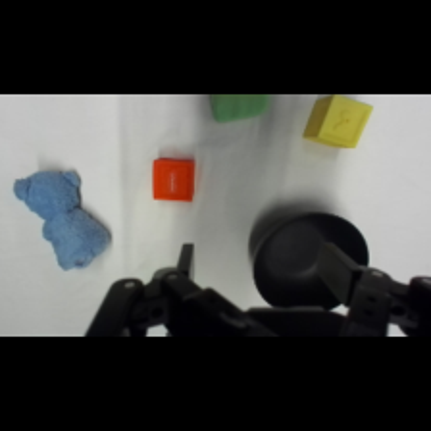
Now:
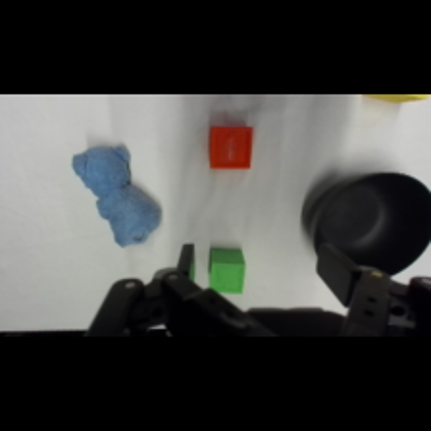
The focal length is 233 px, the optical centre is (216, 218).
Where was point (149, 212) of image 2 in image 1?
[93, 237]
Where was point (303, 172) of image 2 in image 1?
[248, 205]
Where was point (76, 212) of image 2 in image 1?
[24, 232]
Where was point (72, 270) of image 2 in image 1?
[18, 289]
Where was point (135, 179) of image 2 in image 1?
[85, 203]
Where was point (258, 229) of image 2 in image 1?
[207, 258]
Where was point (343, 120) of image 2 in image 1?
[285, 160]
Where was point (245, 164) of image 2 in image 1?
[187, 197]
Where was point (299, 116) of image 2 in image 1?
[244, 154]
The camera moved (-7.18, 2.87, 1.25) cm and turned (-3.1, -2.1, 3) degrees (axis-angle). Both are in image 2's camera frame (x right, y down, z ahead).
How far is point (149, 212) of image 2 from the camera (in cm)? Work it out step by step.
Same point in image 1: (93, 237)
Lens distortion: small
With the camera's turn undone = (93, 237) rotated by (3.1, 2.1, -3) degrees = (105, 230)
Disparity in x = 105 - 149 = -44 px
Pixels from centre = 105 - 216 = -111 px
Depth = (focal length * move right - pixels from centre * move ahead) / disparity = (233 * (-7.18) - (-111) * 1.25) / (-44) = (-1672.94 - (-138.75)) / (-44) = -1534.19 / (-44) = 34.9 cm
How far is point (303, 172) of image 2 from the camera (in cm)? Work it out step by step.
Same point in image 1: (248, 205)
Lens distortion: small
With the camera's turn undone = (248, 205) rotated by (3.1, 2.1, -3) degrees = (256, 190)
Disparity in x = 256 - 303 = -47 px
Pixels from centre = 256 - 216 = 40 px
Depth = (focal length * move right - pixels from centre * move ahead) / disparity = (233 * (-7.18) - 40 * 1.25) / (-47) = (-1672.94 - 50) / (-47) = -1722.94 / (-47) = 36.7 cm
